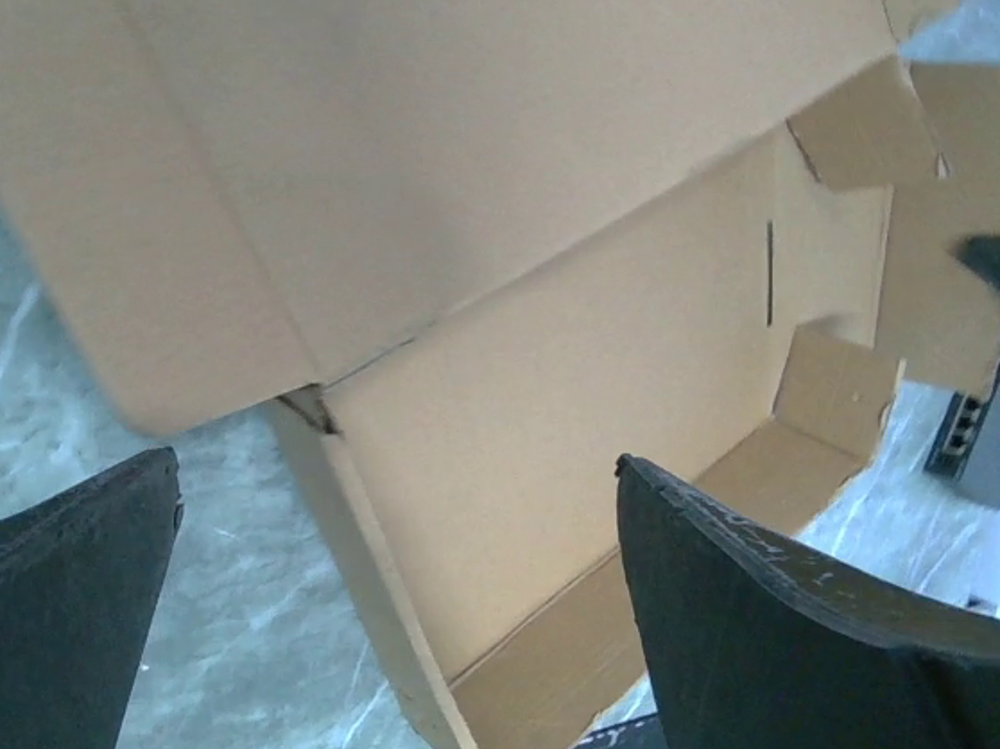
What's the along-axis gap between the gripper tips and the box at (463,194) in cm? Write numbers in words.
nine centimetres
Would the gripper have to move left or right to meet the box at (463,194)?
right
